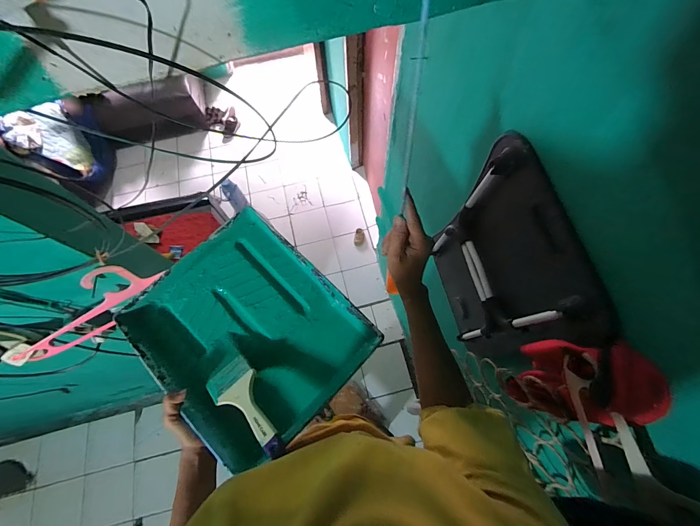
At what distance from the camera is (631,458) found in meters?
0.432

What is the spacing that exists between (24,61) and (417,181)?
107.7 centimetres

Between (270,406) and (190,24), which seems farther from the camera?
(270,406)

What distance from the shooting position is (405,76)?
40.77 inches

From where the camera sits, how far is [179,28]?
0.291 m

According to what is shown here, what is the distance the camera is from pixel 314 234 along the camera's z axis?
2771mm

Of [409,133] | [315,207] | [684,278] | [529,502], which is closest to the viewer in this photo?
[529,502]

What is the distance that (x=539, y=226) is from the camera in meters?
0.550

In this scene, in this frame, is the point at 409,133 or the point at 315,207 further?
the point at 315,207

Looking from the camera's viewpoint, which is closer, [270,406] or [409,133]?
[270,406]

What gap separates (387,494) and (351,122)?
8.192 ft

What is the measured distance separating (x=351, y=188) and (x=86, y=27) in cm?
256.3

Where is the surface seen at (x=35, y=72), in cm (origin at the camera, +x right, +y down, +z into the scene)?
(-29.6, -17.9, 29.5)

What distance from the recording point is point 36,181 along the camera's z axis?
44.0cm

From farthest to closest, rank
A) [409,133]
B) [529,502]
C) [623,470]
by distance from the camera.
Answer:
[409,133] → [623,470] → [529,502]

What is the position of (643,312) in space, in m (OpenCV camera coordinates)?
(0.412, 0.069, 0.439)

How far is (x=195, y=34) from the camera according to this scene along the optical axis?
29.9 centimetres

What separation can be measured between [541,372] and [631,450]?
0.517 feet

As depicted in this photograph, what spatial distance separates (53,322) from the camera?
0.743 metres

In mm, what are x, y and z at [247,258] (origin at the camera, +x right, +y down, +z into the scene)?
(-190, -8, 580)

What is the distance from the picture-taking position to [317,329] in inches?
21.53

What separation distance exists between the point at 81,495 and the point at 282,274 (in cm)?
251.6

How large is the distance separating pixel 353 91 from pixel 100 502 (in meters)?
3.040
